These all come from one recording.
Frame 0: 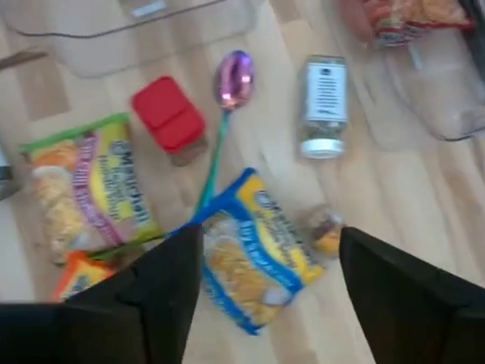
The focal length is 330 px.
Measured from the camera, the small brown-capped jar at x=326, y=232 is 33.9cm away.
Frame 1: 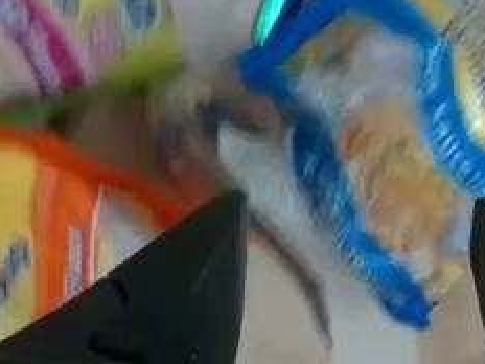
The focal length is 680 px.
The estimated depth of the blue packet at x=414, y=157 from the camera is 25.0cm.
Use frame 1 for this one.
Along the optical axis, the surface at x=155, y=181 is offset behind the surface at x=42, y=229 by 4.8cm.
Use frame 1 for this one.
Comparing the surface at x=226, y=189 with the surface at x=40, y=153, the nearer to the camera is the surface at x=40, y=153.
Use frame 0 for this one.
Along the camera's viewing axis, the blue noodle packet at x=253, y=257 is 31.9cm out.
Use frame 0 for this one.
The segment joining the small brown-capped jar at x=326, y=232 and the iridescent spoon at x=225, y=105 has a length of 18.0cm.
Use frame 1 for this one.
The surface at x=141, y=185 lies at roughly 24.7cm from the camera.
